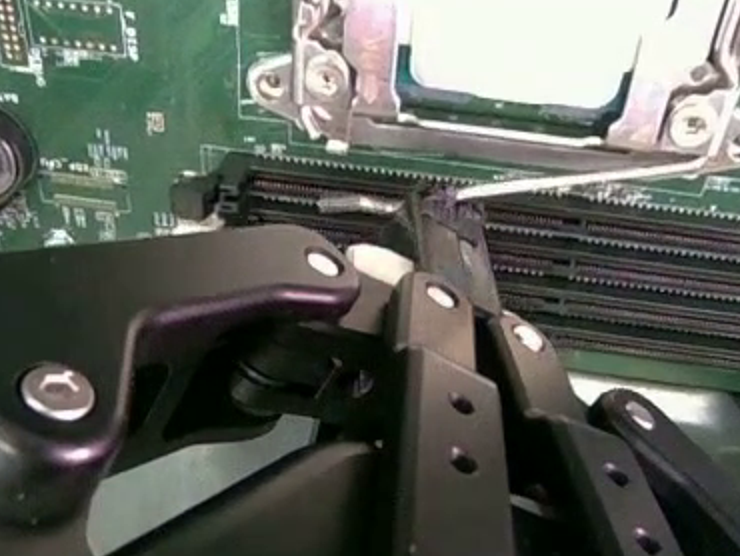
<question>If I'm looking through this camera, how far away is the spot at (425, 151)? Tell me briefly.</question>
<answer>16.4 cm from the camera.</answer>
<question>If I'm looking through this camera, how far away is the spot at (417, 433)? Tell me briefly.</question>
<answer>8.4 cm from the camera.</answer>
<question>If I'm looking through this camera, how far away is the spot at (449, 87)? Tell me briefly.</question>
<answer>14.8 cm from the camera.</answer>
